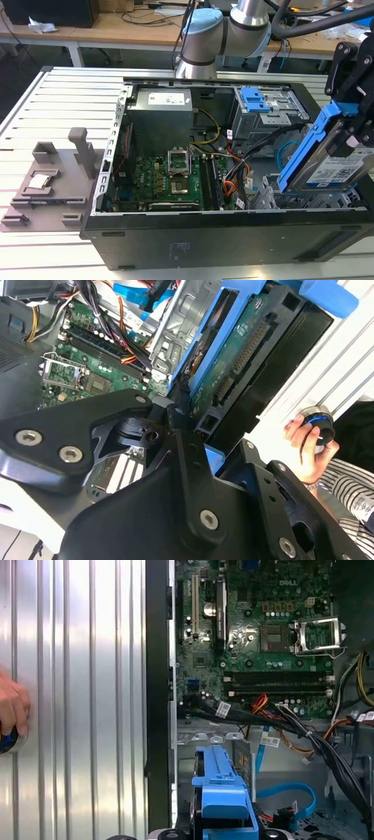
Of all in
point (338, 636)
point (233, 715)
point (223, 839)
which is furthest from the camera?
point (338, 636)

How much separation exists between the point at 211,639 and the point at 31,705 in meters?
0.290

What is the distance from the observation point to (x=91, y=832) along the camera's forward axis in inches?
17.03

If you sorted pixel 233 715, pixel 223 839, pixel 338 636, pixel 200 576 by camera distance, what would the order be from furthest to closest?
pixel 200 576
pixel 338 636
pixel 233 715
pixel 223 839

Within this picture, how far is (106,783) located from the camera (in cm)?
43.4

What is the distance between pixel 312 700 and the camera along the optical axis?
412 mm

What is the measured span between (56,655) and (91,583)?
0.405 ft

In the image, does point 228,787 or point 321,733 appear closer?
point 228,787

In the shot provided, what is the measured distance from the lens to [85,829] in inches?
17.05

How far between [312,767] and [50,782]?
1.311 ft

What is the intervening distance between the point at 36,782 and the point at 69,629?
239 mm

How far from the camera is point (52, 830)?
433 mm

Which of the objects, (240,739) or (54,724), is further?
(54,724)

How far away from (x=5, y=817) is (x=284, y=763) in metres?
0.431

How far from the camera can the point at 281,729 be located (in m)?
0.381

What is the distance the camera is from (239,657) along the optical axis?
0.418m

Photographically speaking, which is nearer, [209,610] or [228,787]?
[228,787]

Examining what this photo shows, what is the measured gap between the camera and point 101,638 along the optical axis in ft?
1.450

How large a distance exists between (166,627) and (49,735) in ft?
0.939

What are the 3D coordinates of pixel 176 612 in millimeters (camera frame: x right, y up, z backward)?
(-15, 127, -418)

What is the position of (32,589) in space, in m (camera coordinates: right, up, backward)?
(-0.236, 0.170, -0.446)

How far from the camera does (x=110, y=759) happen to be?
0.435 metres

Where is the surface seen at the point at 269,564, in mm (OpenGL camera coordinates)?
(124, 202, -421)
